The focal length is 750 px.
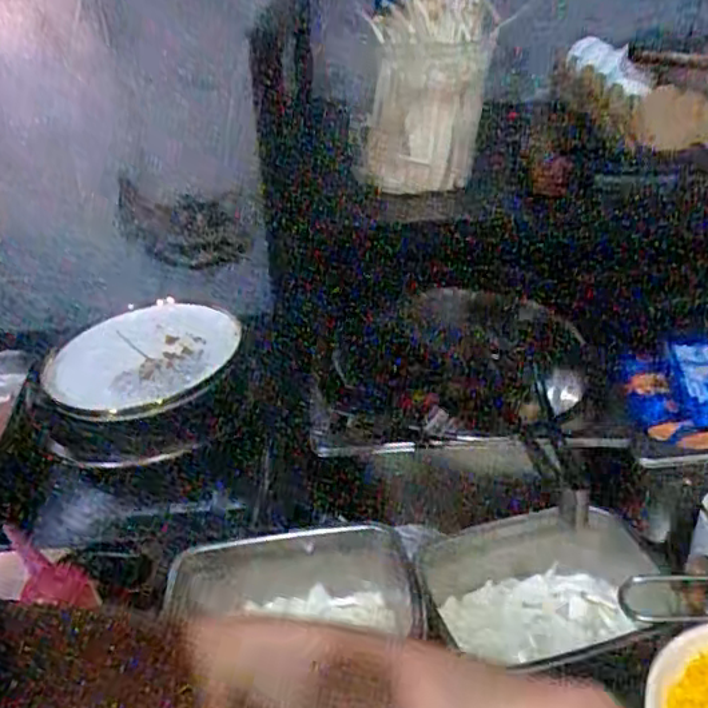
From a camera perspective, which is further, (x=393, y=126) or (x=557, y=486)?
(x=557, y=486)

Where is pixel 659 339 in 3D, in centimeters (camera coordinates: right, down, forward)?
(31.0, -1.4, 76.2)

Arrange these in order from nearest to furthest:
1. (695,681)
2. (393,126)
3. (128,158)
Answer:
(695,681), (393,126), (128,158)

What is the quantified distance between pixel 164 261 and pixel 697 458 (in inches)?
25.79

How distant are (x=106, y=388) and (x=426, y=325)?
34.6 centimetres

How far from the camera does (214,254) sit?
3.001ft

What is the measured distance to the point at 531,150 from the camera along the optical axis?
0.580 metres

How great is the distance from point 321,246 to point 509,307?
0.692 feet

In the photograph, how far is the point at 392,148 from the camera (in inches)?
22.72

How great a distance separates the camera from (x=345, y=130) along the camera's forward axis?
61.8 cm

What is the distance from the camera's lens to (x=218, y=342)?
2.696ft

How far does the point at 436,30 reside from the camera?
1.139 ft

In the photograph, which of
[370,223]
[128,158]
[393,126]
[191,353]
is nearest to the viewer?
[393,126]

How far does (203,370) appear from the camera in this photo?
78.0 centimetres

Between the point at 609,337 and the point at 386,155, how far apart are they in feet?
1.120

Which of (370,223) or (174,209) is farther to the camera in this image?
(174,209)

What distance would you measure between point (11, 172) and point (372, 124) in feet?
1.934

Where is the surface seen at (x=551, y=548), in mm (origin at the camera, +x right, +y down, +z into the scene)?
(171, 169, 651)

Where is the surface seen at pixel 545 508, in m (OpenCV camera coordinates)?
(0.162, 0.131, 0.635)

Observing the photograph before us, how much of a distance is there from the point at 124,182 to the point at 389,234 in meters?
0.397

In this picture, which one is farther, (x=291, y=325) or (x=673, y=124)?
(x=291, y=325)

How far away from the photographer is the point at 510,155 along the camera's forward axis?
1.916 ft

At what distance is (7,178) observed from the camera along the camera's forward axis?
96.7 centimetres
